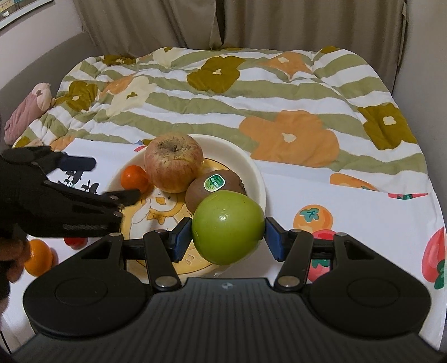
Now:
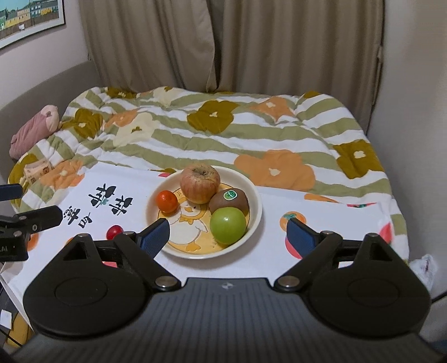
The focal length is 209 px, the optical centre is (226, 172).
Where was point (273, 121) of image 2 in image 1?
[287, 78]
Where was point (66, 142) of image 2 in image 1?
[58, 119]
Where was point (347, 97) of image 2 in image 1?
[370, 56]
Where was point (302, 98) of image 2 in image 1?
[319, 53]
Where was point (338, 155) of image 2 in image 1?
[365, 120]
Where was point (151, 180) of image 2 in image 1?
[123, 158]
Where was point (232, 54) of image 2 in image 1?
[237, 7]
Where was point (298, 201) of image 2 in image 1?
[321, 186]
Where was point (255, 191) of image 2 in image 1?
[256, 173]
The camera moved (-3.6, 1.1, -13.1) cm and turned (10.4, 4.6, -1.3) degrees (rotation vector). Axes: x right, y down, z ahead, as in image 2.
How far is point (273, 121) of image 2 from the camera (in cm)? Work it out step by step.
Same point in image 1: (287, 78)
Lens distortion: too large to triangulate
Estimated depth ≈ 92.8 cm
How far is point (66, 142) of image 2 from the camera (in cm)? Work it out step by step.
Same point in image 1: (58, 119)
Lens distortion: too large to triangulate
Estimated depth ≈ 86.5 cm
